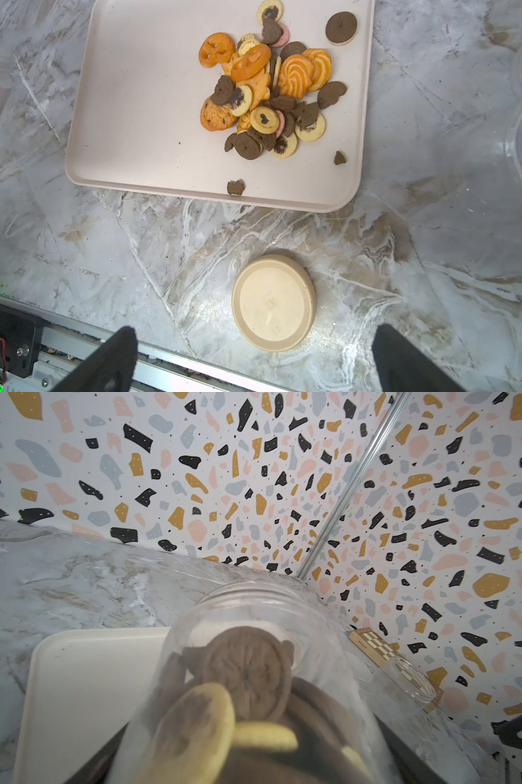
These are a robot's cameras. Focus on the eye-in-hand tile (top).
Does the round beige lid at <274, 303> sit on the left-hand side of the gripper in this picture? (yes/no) no
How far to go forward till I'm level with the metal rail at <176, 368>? 10.5 centimetres
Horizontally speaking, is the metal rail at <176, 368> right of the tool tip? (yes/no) no
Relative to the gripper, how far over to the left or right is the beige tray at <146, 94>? 14.8 centimetres left
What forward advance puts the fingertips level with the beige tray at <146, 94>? 28.5 centimetres
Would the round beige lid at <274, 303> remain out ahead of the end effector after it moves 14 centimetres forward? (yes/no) no
